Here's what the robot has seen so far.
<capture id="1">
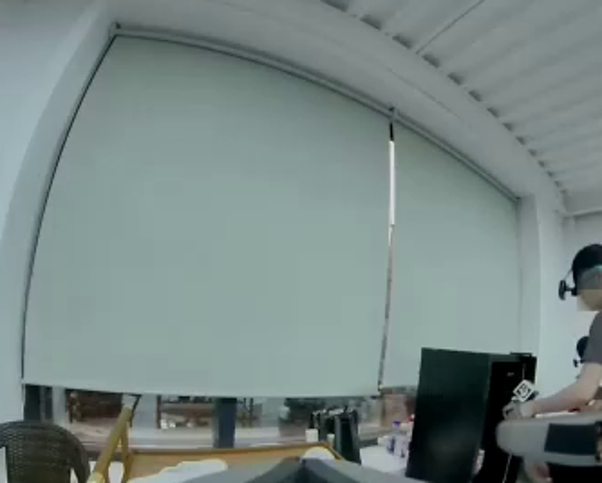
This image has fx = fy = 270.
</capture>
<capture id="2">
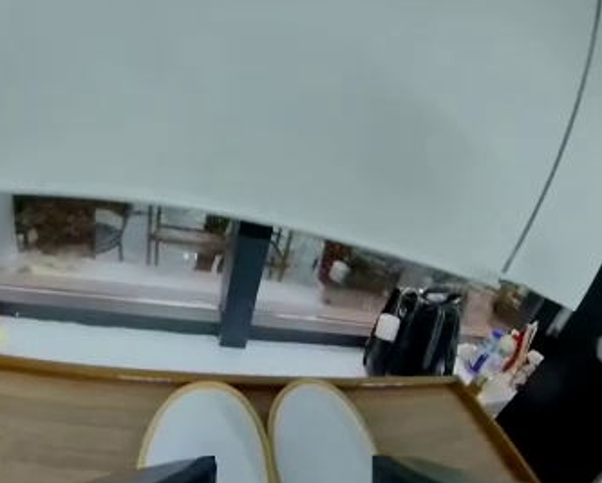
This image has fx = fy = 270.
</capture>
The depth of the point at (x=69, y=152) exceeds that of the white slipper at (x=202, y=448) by 0.30 m.
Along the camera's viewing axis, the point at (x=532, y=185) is 0.74 m out.
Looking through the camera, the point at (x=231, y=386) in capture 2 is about 0.24 m away.
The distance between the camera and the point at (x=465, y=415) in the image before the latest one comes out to 0.87 m.
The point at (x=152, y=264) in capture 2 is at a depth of 0.86 m.
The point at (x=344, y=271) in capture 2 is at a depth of 1.07 m.
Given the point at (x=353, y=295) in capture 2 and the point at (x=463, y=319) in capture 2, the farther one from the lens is the point at (x=463, y=319) in capture 2.
